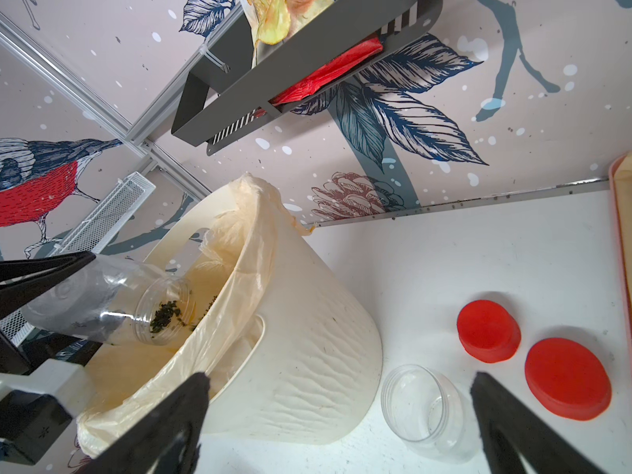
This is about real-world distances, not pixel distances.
> Measure how far pixel (416, 374) and pixel (284, 144) are from each other. Reply in plain English.
They're about 0.503 m apart.
> Camera-to-pixel (375, 52) range? Reply in plain English.
I'd estimate 0.229 m.
> In this picture, how far from the camera is pixel (284, 144)? Reply in plain English.
Approximately 0.604 m.
> Can you estimate how far pixel (166, 292) is from pixel (194, 230)? Reply in plain English.
The distance is about 0.167 m.
> Farther one, pixel (494, 368) or pixel (166, 292)? Reply in plain English.
That would be pixel (494, 368).
> Where along the depth axis is pixel (416, 374), counting from the camera? Reply in plain English.
0.252 m, roughly.
